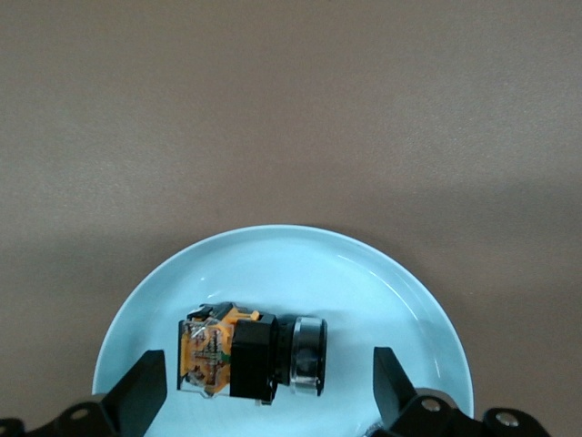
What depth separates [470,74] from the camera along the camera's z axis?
17.7 centimetres

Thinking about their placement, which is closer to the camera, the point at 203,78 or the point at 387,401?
the point at 387,401

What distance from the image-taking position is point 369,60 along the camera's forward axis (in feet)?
0.582

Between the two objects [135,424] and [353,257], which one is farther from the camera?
[353,257]

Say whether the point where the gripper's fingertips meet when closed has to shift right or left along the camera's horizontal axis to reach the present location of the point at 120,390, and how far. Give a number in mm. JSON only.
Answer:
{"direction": "left", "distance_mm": 48}

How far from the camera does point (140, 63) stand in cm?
18.0

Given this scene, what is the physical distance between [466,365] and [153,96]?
0.204 m

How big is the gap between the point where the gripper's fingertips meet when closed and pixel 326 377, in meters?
0.041

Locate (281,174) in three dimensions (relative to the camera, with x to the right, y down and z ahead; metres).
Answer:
(-0.006, -0.025, 0.182)

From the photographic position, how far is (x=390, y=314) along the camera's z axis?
18.2cm

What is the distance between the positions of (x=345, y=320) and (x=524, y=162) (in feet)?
0.404

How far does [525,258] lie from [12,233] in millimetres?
273

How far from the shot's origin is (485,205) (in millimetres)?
181

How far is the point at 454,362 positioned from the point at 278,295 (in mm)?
92

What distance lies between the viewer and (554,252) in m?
0.182

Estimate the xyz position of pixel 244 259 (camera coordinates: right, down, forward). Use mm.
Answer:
(-26, 19, 181)

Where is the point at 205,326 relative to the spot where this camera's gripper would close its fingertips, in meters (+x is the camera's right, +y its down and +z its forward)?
(-0.029, -0.016, -0.007)

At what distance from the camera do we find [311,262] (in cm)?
18.1

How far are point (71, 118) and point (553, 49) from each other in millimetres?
249

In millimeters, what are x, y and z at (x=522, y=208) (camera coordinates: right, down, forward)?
(118, -8, 181)

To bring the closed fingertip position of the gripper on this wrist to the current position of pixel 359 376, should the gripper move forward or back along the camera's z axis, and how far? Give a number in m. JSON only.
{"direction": "forward", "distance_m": 0.021}

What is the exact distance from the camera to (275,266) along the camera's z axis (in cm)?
18.2

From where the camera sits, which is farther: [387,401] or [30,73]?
[30,73]

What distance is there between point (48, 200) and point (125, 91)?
7.1cm

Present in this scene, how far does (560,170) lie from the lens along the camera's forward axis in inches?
7.06
